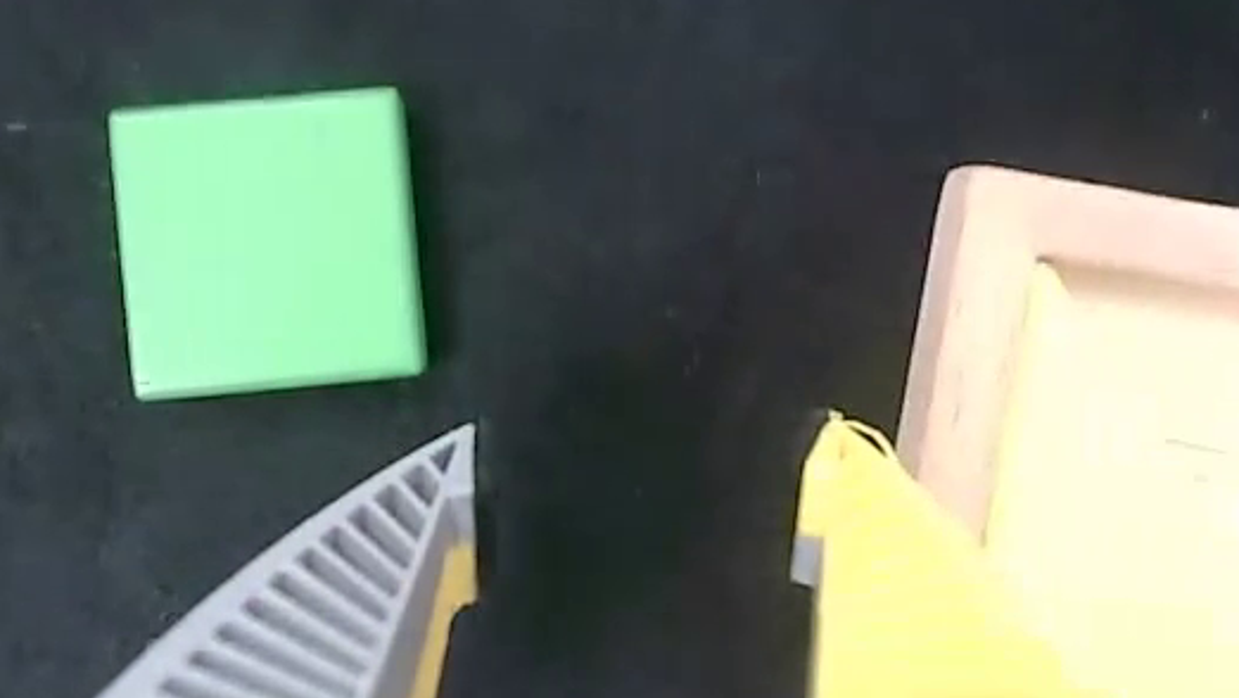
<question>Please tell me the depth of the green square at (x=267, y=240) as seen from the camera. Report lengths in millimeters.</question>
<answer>131 millimeters</answer>
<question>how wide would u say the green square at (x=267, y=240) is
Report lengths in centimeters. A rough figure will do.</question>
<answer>4 centimeters</answer>
